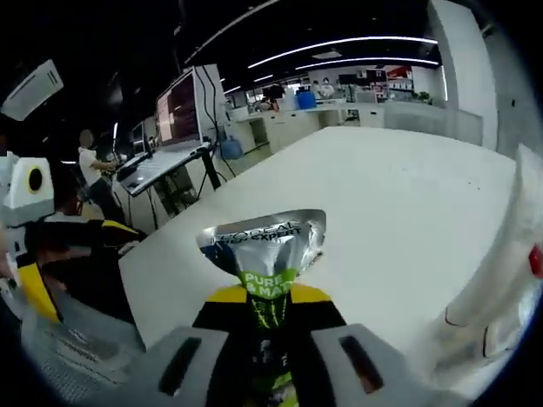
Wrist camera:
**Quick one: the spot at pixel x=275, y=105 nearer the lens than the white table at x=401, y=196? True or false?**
False

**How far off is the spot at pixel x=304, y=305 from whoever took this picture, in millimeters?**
Estimated at 86 millimeters.

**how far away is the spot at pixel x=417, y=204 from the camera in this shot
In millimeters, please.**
The camera is 267 millimeters from the spot at pixel x=417, y=204.

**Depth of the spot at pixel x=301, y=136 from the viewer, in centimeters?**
Roughly 255.3 centimeters from the viewpoint.

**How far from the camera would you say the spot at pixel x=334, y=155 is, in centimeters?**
Roughly 56.3 centimeters.

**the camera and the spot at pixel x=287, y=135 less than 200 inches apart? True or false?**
True

